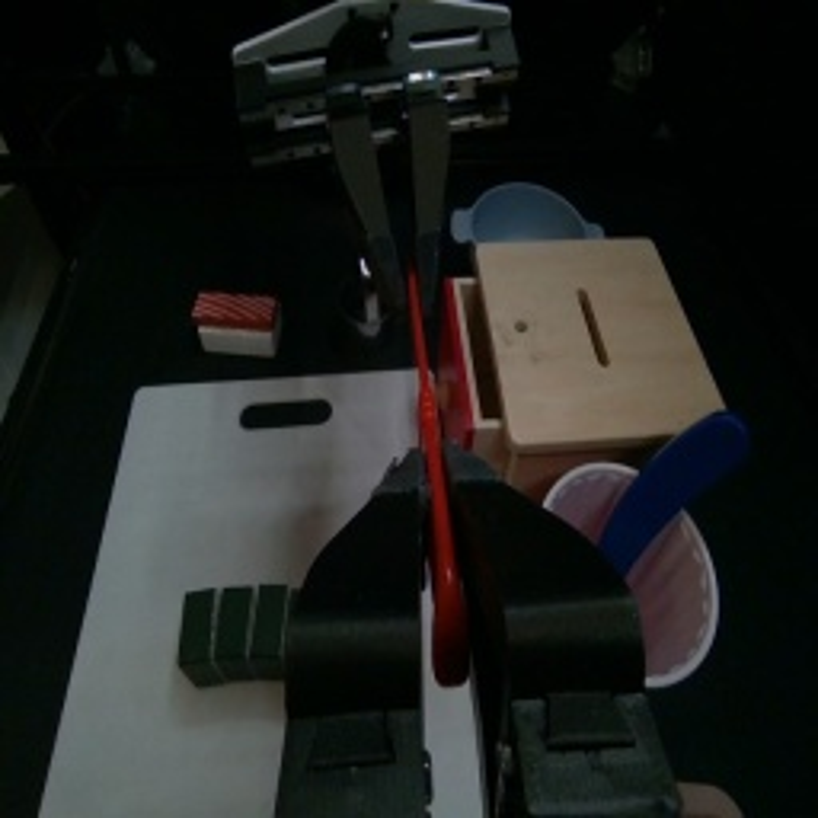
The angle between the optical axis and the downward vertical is 38°.
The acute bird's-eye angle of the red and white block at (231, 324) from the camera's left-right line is 2°.
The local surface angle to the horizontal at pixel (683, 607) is 77°.
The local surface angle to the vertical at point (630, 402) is 88°.
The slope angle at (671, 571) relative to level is 77°.
